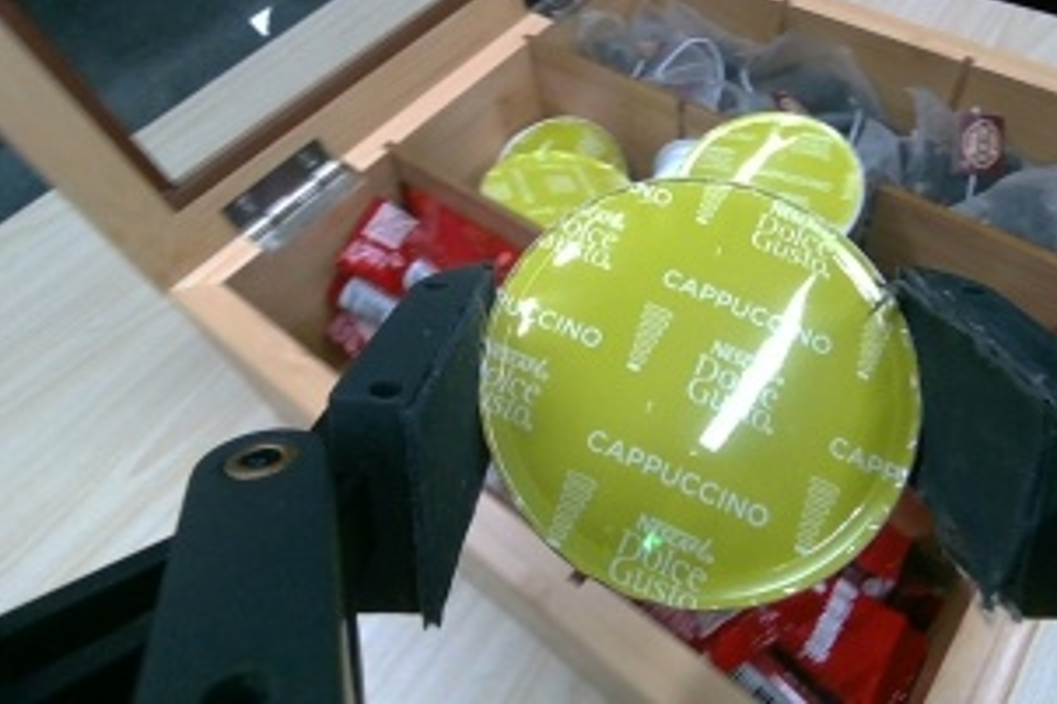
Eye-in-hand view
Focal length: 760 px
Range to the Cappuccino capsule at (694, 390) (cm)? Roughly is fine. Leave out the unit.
8
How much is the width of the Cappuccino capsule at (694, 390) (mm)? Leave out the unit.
45
